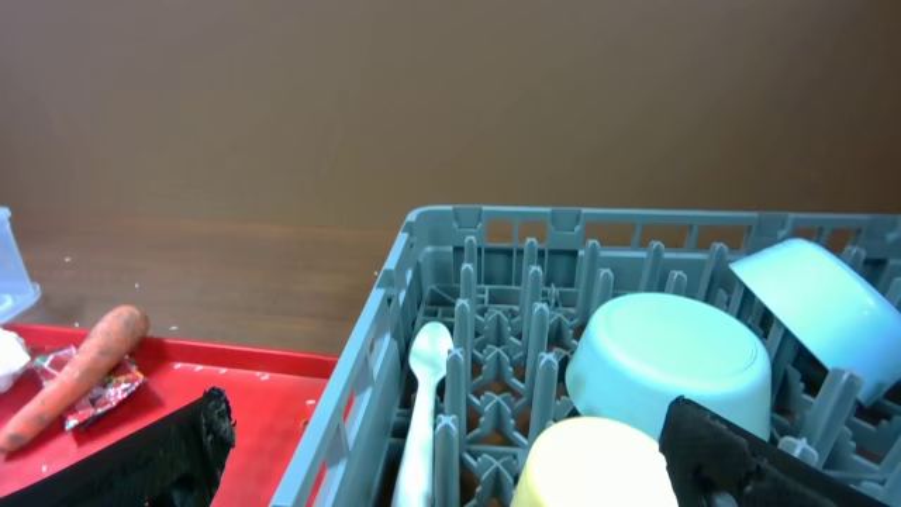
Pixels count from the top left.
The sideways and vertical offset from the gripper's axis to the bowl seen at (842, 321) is 23 centimetres to the right and 8 centimetres down.
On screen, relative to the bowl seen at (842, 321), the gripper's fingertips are lower.
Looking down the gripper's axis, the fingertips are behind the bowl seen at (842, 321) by 15 centimetres.
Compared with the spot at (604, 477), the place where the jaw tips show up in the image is higher.
